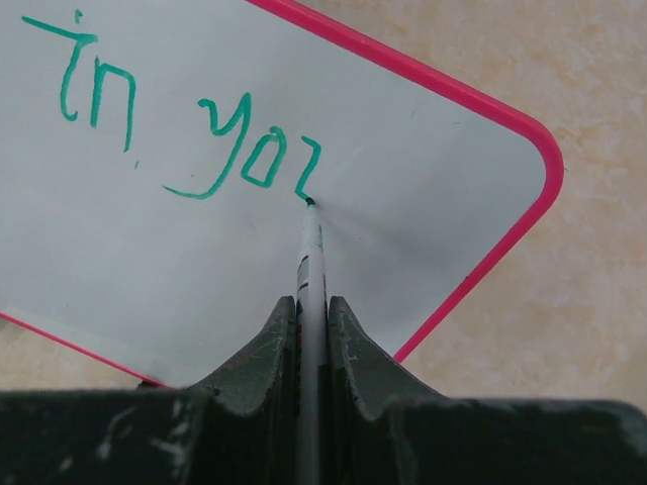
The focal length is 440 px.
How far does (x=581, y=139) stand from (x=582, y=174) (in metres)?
0.03

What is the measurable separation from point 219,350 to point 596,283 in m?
0.34

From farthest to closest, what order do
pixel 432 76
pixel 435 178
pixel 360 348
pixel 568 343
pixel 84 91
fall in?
pixel 568 343, pixel 84 91, pixel 435 178, pixel 432 76, pixel 360 348

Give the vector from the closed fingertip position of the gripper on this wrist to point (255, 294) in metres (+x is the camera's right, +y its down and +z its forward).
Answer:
(-0.035, 0.006, 0.087)

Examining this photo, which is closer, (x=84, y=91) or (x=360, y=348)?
(x=360, y=348)

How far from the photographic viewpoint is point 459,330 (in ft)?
1.25

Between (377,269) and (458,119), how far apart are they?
77mm

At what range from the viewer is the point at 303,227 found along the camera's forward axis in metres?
0.18

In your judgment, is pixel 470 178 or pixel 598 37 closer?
pixel 470 178

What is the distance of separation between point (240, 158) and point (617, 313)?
382 mm

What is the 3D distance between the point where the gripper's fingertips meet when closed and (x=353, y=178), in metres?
0.05

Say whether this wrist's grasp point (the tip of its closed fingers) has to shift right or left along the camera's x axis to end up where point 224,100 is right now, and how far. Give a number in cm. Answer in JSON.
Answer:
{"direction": "left", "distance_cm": 3.5}

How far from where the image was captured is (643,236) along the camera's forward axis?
397 millimetres

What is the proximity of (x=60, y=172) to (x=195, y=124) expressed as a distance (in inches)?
3.57

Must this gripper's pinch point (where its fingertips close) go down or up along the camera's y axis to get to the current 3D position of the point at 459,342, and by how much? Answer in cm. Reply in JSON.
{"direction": "down", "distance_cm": 6.6}

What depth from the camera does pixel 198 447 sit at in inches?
1.22

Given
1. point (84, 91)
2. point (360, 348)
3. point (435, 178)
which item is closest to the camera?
point (360, 348)

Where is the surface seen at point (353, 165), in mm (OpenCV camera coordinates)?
(11, -30, 168)

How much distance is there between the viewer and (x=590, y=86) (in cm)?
40.2

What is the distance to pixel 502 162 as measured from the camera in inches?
5.93

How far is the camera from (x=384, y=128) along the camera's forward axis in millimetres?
156

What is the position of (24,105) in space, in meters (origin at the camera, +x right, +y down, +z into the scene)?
(-0.135, -0.062, 0.197)

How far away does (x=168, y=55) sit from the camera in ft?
0.53

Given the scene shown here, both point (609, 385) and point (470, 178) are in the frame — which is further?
point (609, 385)

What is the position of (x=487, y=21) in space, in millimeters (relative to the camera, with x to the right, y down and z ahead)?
(151, -203, 399)

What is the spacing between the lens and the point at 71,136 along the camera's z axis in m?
0.20

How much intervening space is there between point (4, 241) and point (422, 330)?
25.7 cm
